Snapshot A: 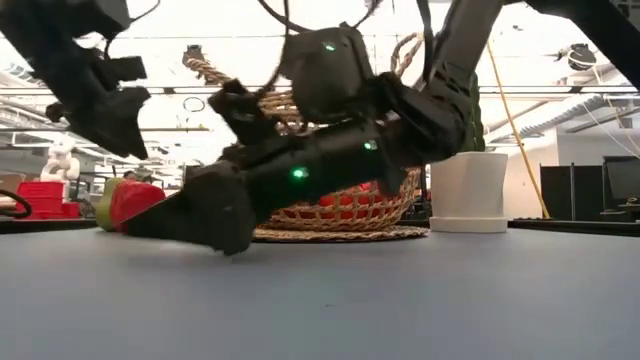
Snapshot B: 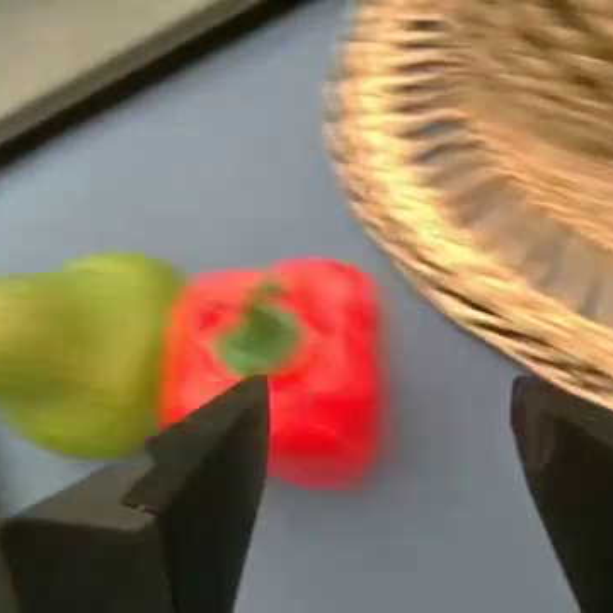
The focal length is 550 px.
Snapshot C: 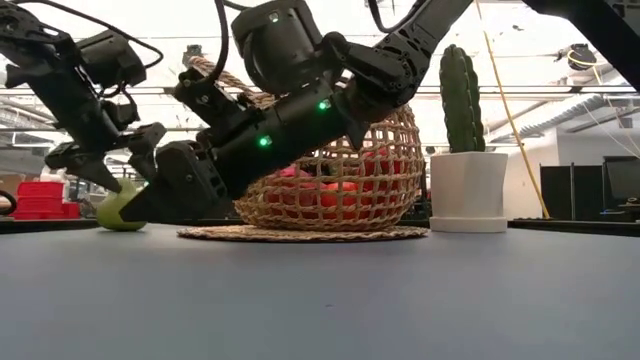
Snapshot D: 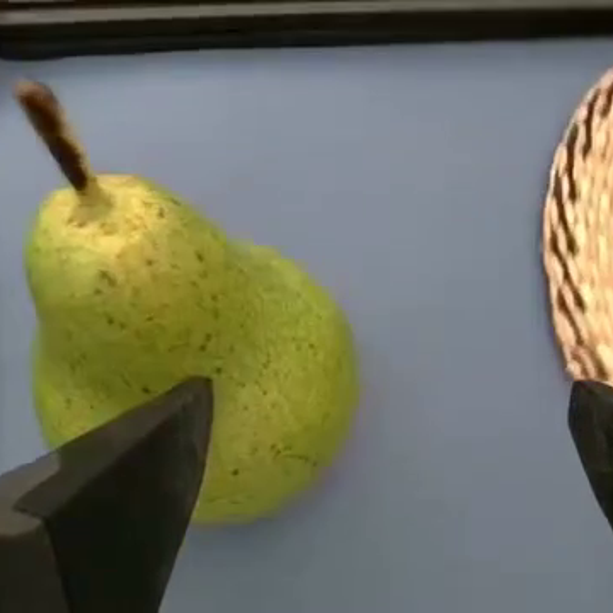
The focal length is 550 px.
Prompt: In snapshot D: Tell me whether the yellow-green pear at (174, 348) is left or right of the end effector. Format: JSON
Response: {"answer": "left"}

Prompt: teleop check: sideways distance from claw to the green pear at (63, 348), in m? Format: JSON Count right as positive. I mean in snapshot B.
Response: {"right_m": -0.101}

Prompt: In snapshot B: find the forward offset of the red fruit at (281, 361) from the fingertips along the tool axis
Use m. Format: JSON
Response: {"answer_m": 0.041}

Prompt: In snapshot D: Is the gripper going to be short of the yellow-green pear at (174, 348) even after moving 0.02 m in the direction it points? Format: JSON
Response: {"answer": false}

